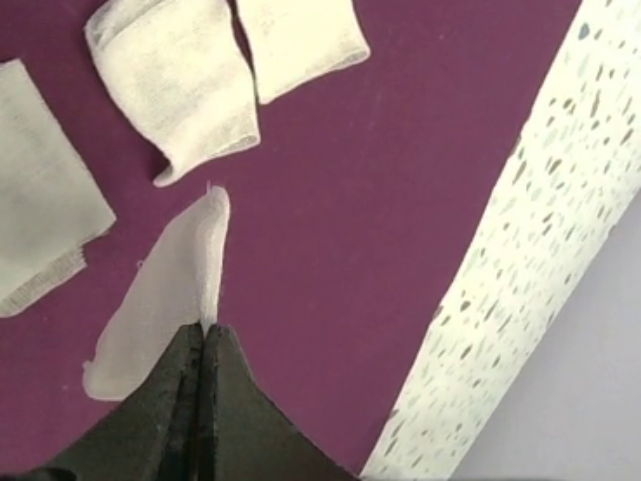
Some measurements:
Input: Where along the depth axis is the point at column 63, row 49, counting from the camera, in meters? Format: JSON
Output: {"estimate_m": 0.17}
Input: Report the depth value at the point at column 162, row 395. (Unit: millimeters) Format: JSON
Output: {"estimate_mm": 100}
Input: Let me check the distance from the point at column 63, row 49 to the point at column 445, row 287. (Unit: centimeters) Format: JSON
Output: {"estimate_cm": 37}
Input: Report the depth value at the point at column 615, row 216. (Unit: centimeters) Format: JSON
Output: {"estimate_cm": 87}
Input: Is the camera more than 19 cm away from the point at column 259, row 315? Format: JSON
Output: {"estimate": true}
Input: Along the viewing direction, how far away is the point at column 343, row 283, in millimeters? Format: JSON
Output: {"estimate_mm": 365}
